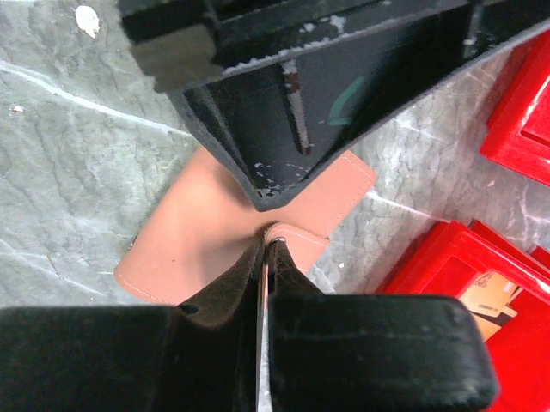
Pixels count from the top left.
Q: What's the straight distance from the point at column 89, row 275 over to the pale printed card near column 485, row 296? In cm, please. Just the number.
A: 26.9
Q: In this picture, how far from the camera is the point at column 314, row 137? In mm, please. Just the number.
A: 100
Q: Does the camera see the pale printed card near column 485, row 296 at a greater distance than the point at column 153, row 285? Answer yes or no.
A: yes
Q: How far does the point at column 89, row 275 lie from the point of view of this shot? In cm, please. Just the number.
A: 15.7
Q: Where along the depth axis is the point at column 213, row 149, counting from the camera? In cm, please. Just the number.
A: 8.1
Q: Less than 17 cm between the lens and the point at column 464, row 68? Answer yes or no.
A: yes
